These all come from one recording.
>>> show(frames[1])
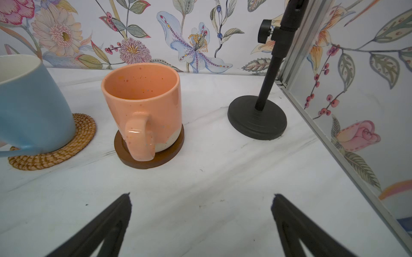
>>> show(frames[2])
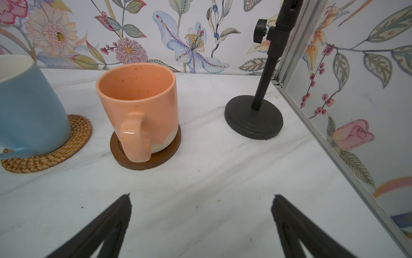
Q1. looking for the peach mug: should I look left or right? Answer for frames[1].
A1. left

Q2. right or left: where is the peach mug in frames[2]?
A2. left

